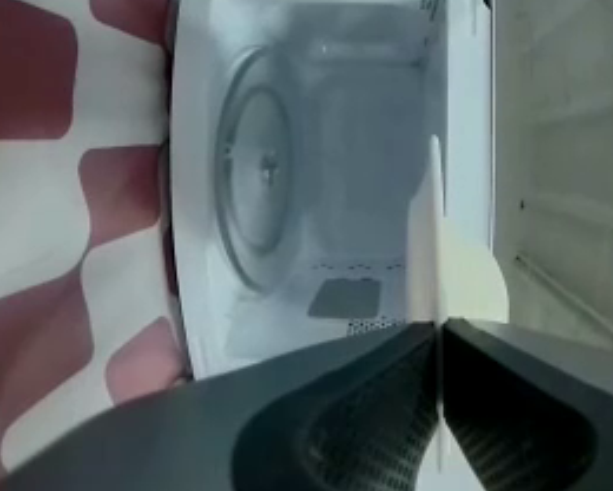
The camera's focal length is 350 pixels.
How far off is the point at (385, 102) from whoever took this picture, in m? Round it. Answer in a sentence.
The range from the camera to the point at (385, 102) is 0.45 meters.
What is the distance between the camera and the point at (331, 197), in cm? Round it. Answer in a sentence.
The camera is separated from the point at (331, 197) by 50 centimeters.
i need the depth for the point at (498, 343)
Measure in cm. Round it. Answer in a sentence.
The point at (498, 343) has a depth from the camera of 9 centimeters.
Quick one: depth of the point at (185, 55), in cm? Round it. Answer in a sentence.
The point at (185, 55) has a depth from the camera of 25 centimeters.
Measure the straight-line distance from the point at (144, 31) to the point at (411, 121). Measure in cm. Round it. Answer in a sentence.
From the point at (144, 31) to the point at (411, 121) it is 34 centimeters.
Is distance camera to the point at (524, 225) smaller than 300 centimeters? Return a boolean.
False
